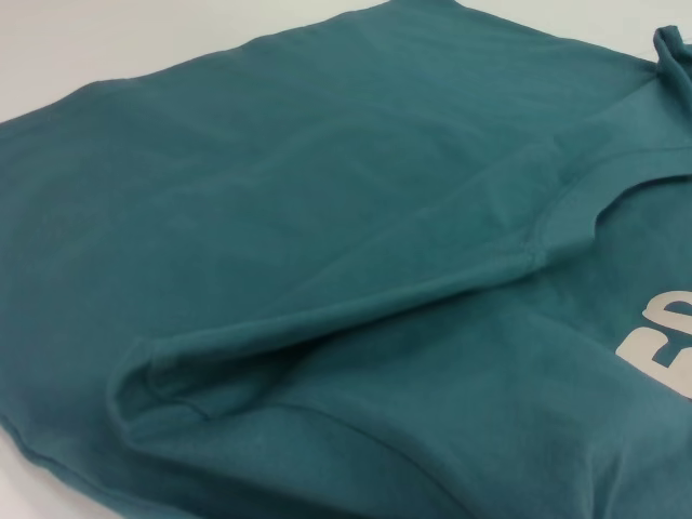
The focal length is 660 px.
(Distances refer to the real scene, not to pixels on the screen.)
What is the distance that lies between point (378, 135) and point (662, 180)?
0.170 metres

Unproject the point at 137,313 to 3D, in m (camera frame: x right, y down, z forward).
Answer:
(-0.086, 0.021, 0.283)

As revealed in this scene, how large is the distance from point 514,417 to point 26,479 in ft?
0.559

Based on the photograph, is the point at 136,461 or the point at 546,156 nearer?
the point at 136,461

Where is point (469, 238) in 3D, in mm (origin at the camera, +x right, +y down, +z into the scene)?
(67, -13, 336)

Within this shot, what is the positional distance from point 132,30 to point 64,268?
0.986 feet

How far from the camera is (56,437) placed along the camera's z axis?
233mm

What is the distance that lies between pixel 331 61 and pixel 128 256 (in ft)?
0.874

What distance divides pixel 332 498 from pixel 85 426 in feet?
0.300

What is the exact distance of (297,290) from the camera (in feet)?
0.977

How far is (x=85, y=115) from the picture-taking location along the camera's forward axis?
16.44 inches

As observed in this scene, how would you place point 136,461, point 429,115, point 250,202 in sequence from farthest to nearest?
point 429,115, point 250,202, point 136,461

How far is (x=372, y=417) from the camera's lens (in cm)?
23.6

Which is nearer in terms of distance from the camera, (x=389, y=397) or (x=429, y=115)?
(x=389, y=397)

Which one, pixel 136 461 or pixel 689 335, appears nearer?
pixel 136 461

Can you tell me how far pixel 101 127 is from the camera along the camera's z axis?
406mm

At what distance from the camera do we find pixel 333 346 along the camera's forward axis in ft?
0.865

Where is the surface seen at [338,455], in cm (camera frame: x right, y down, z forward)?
(0.0, 6.5, 22.4)

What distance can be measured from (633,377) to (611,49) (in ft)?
1.269

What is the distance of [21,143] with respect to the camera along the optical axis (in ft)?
1.268

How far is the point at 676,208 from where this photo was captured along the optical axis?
1.206ft

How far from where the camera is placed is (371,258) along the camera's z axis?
0.319m

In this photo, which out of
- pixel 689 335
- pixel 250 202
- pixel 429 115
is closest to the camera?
pixel 689 335
